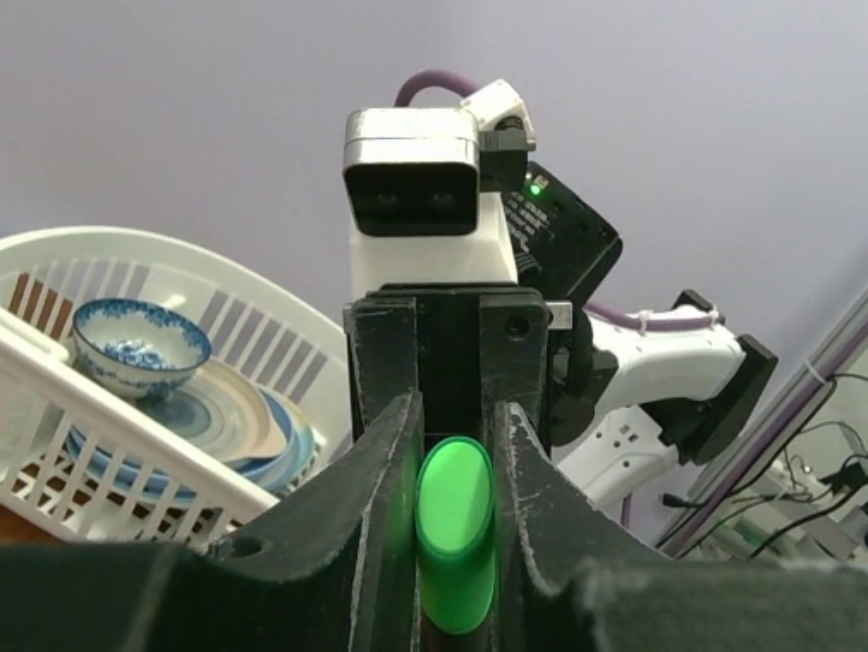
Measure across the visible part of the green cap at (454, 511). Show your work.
Physical span ≈ 3.4 cm
Opposite edges: (452, 437), (459, 633)
Span in the image = √((459 − 452)² + (633 − 437)²) = 196 px
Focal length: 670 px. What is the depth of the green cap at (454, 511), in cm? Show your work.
Depth = focal length × physical span / span in the image = 670 × 3.4 / 196 = 11.6 cm
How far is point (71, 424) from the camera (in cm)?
47.3
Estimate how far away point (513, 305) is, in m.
0.212
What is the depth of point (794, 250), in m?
0.751
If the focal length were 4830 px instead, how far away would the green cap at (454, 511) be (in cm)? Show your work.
Depth = focal length × physical span / span in the image = 4830 × 3.4 / 196 = 83.8 cm
